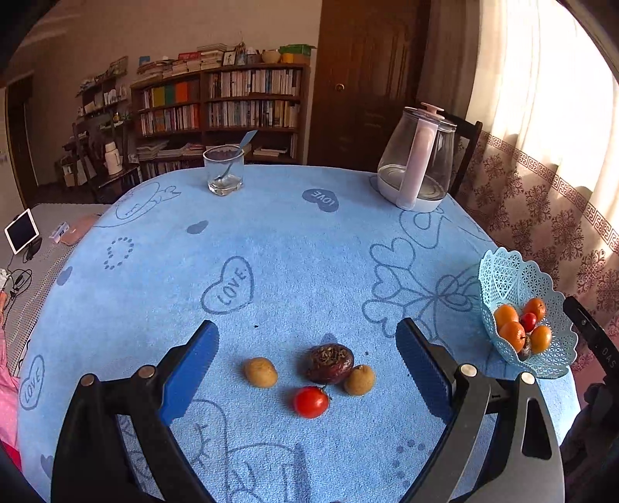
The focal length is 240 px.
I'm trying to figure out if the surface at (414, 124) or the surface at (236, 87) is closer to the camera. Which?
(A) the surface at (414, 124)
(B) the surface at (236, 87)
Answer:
(A) the surface at (414, 124)
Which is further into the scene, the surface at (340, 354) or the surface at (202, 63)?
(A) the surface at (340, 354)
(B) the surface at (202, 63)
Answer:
(B) the surface at (202, 63)
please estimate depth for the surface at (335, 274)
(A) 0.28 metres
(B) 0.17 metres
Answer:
(A) 0.28 metres
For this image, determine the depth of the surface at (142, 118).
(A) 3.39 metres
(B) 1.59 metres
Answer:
(B) 1.59 metres
